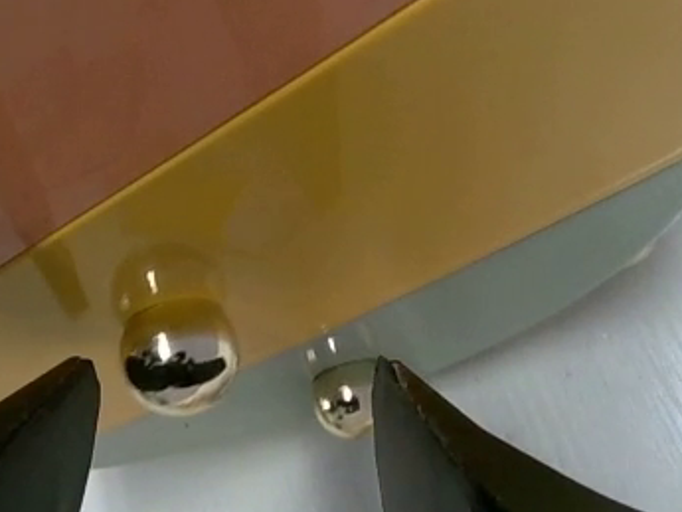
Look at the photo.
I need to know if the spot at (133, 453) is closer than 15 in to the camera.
yes

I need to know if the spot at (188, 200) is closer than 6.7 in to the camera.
yes

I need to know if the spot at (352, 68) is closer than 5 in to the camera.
yes

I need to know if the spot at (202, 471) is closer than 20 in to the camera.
yes

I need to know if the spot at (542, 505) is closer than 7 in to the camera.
yes

